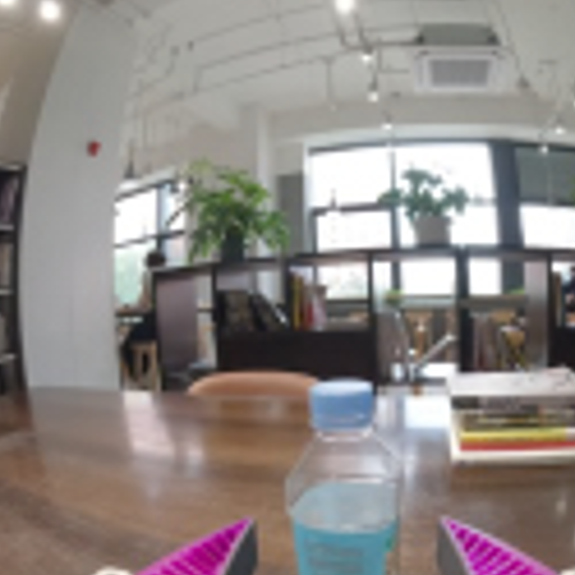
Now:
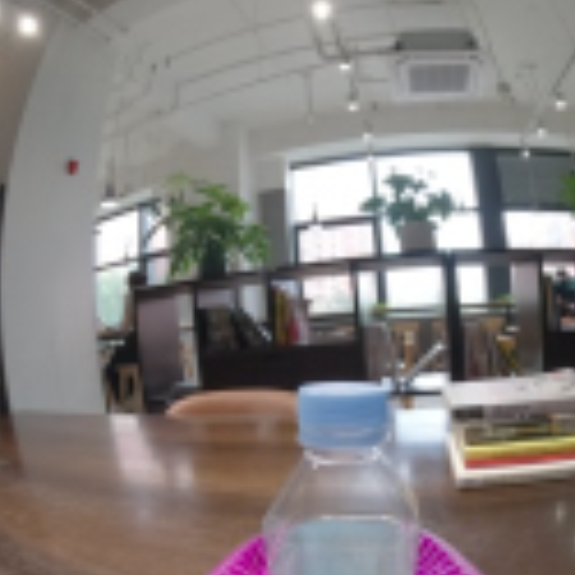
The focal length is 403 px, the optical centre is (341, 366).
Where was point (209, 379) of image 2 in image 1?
[225, 360]
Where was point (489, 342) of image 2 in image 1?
[498, 335]
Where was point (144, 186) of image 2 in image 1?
[164, 166]
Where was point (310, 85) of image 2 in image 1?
[331, 73]
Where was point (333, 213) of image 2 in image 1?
[351, 200]
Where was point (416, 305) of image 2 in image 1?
[430, 294]
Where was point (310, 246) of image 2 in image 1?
[327, 232]
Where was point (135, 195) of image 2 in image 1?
[154, 175]
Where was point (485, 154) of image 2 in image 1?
[504, 146]
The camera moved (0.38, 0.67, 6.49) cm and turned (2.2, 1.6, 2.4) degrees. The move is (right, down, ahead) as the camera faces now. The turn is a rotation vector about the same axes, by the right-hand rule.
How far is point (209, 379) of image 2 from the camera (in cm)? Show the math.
Match in image 1: (225, 360)
Lens distortion: small
With the camera's turn undone = (225, 360) rotated by (-2.2, -1.6, -2.4) degrees = (213, 381)
Shift in x = 213 - 209 = 4 px, too small to triangulate
Depth ~ 176.5 cm
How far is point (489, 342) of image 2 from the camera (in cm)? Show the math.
Match in image 1: (498, 335)
Lens distortion: too large to triangulate
Depth ~ 160.9 cm
